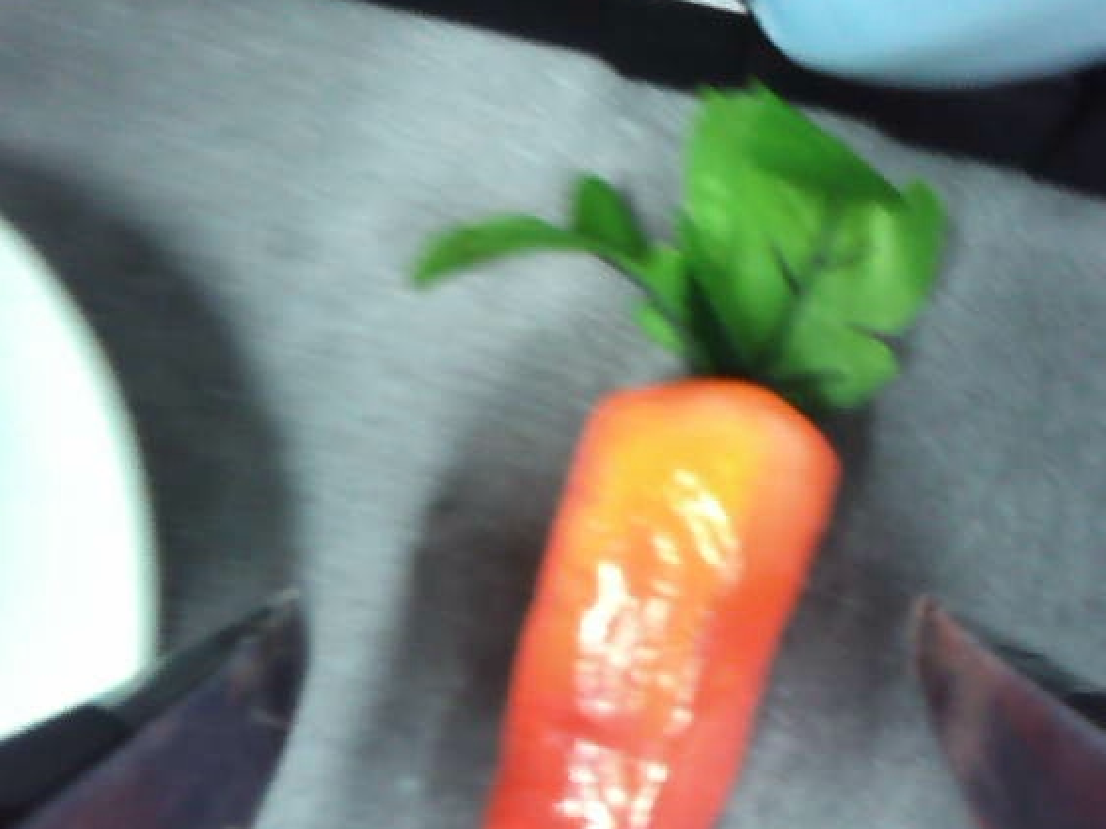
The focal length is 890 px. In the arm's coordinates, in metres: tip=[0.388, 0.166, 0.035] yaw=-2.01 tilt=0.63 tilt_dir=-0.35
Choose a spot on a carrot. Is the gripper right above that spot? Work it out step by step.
Carrot: pixel (657, 612)
Spot straight below the gripper: (614, 622)
Gap right in the image ≈ 0.007 m
Gap up in the image ≈ 0.000 m
Image right, in the arm's axes = (cos(yaw), sin(yaw)) = (cos(-2.01), sin(-2.01)) = (-0.425, -0.905)
Image up, in the arm's axes = (-sin(yaw), cos(yaw)) = (0.905, -0.425)
Move = gap right × image right + gap up × image up = 0.007 × (-0.425, -0.905) + 0.000 × (0.905, -0.425) = (-0.003, -0.006) m
Target = tip + move = (0.388, 0.166) + (-0.003, -0.006) = (0.385, 0.160) m
Distance to move = √((-0.003)² + (-0.006)²) = 0.007 m
Lined up (within 0.02 m)? 0.007 < 0.02, so yes
